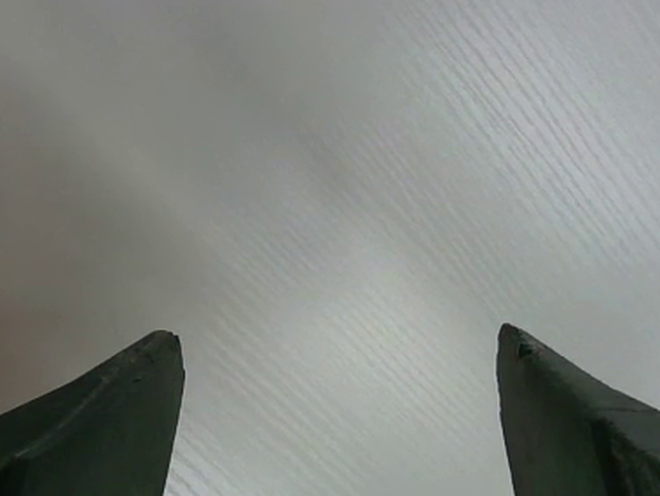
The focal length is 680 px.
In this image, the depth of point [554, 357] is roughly 12 centimetres.
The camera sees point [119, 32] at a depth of 23 centimetres.
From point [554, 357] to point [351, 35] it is 15 centimetres.
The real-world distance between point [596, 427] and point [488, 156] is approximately 18 centimetres.
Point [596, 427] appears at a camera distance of 9 centimetres.
